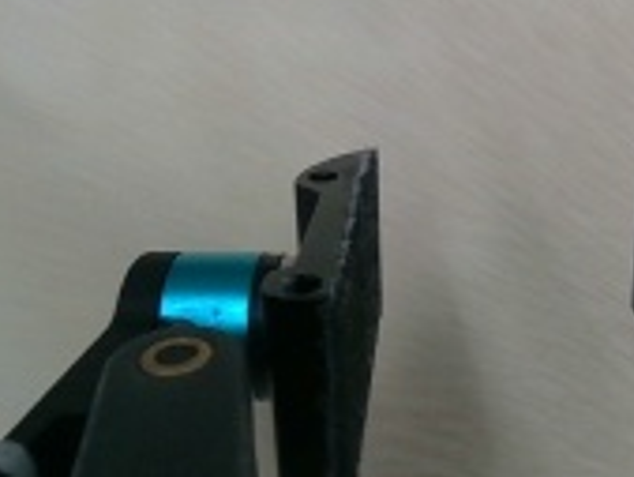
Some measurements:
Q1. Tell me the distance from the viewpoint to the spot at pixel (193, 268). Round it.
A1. 8 cm

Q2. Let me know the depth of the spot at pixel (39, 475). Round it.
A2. 7 cm

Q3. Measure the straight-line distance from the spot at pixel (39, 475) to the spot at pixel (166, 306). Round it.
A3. 2 cm

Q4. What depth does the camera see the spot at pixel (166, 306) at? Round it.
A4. 8 cm

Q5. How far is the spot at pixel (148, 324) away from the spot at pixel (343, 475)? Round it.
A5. 2 cm

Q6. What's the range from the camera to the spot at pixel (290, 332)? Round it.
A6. 7 cm

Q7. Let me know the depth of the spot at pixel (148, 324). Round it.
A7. 8 cm

